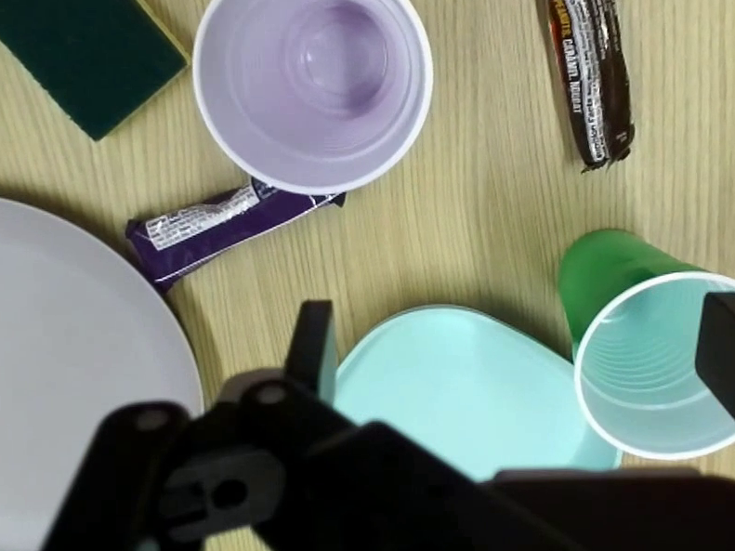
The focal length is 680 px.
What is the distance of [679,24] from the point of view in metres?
0.355

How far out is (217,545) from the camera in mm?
489

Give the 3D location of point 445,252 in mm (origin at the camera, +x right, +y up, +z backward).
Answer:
(47, 14, -406)

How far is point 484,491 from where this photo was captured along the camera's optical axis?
0.085 metres

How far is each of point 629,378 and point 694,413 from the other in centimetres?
4.4

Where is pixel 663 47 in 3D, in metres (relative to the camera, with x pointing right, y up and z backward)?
(0.160, 0.123, -0.359)

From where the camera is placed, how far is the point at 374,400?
1.444 feet

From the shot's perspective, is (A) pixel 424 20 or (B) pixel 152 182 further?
(B) pixel 152 182

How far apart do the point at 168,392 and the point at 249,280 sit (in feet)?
0.301

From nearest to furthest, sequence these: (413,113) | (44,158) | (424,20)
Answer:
(413,113) < (424,20) < (44,158)

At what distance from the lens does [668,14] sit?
35.3 cm

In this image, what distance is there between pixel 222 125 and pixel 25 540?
0.368 metres

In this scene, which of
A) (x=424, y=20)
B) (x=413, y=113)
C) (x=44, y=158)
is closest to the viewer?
(x=413, y=113)

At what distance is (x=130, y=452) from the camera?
0.103 m

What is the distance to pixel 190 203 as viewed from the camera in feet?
1.323

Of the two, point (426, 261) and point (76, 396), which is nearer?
point (426, 261)

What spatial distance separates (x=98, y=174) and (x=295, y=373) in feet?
1.040

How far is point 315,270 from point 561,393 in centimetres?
17.3

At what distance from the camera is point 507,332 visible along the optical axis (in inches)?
16.26

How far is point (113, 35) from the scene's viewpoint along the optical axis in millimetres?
355

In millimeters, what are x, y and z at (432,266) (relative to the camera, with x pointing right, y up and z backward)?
(39, 6, -409)

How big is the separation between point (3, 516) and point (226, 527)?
1.447 ft
